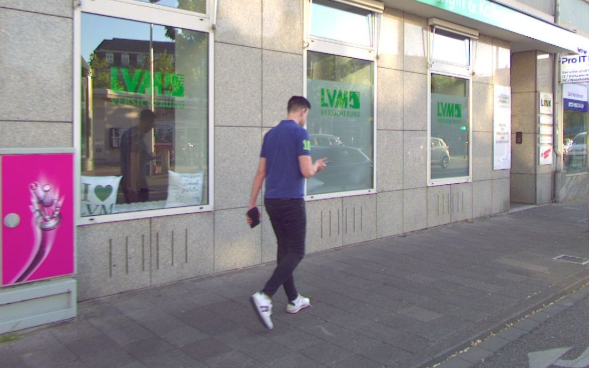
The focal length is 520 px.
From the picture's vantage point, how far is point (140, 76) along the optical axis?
4.88 meters

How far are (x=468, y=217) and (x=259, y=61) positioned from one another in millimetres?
5185

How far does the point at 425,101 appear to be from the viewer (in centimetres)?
819

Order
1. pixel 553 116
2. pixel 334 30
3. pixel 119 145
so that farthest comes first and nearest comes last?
pixel 119 145 → pixel 553 116 → pixel 334 30

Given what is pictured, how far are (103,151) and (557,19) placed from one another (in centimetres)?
1409

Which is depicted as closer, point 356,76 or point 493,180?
point 356,76

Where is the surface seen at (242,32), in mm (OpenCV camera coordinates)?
(-573, -1592, 5576)

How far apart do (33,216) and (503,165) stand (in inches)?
338

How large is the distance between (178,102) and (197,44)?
71 cm

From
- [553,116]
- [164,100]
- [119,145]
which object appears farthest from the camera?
[119,145]

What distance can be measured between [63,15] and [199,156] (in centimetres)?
200

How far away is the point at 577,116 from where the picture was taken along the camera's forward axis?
16160 mm

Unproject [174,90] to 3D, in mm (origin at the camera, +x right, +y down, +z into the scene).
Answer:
(-1195, -893, 5084)

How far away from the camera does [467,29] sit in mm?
8834

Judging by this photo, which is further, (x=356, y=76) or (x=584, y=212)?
(x=584, y=212)

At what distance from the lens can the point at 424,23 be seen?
26.3 ft

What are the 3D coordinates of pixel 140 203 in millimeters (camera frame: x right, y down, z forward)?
(-1607, 192, 5428)

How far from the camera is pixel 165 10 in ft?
16.3

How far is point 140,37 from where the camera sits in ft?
30.9

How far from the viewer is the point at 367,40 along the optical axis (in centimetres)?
743

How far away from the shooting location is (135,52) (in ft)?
36.4

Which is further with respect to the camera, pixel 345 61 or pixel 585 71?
pixel 585 71

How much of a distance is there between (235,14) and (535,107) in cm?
821
